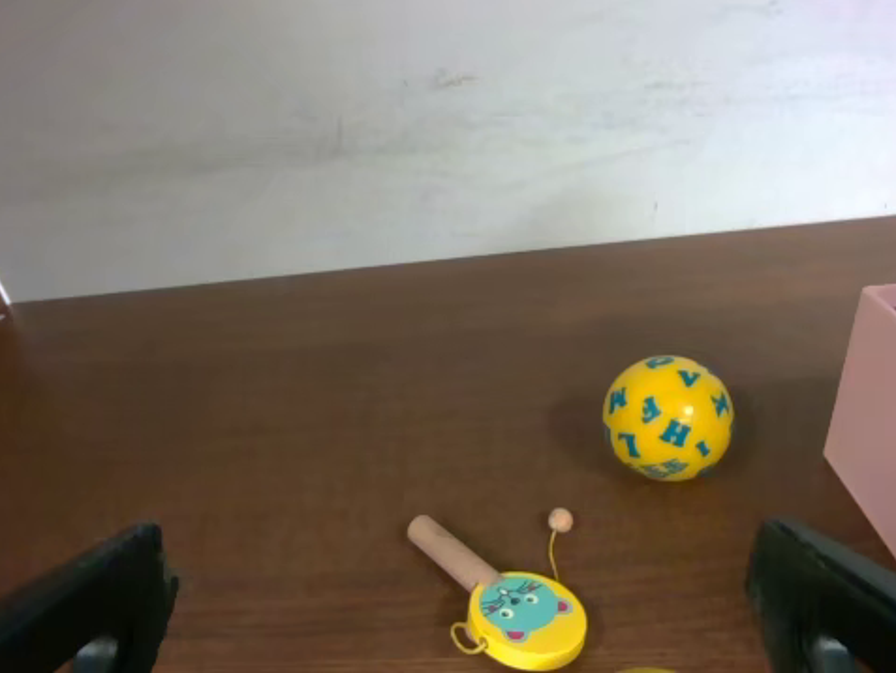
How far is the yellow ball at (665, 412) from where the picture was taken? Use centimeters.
31.4
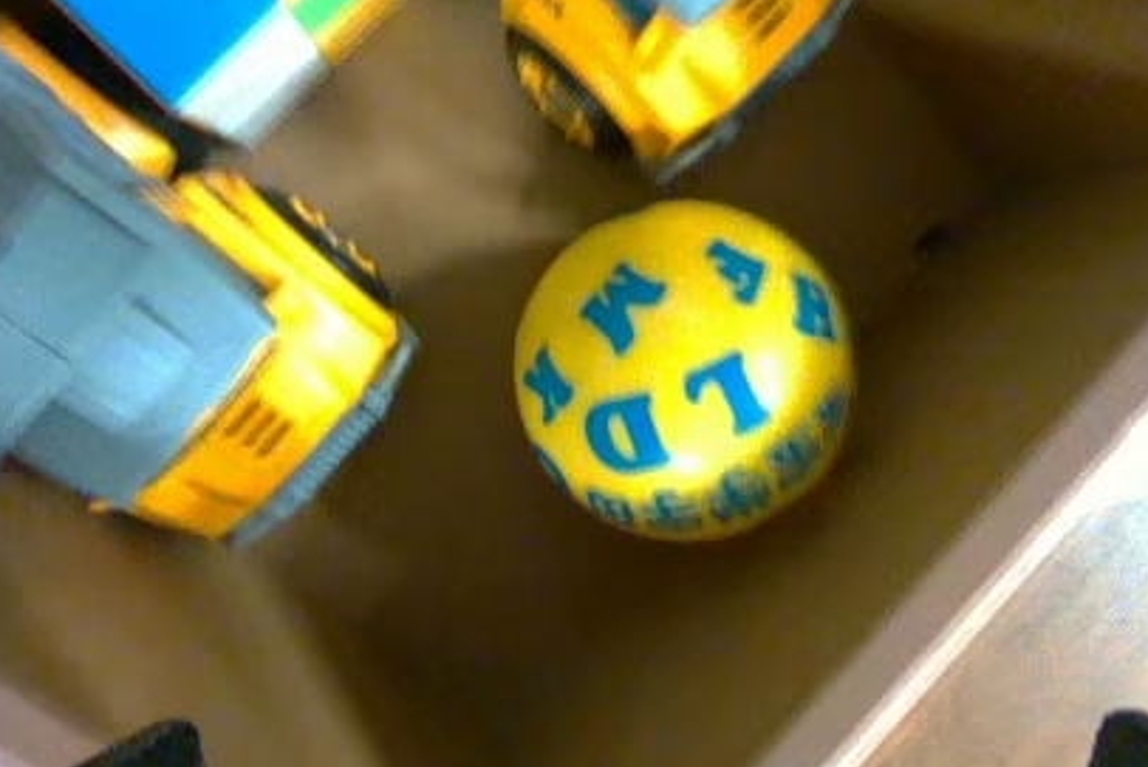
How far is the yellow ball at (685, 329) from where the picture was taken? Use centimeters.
15.7
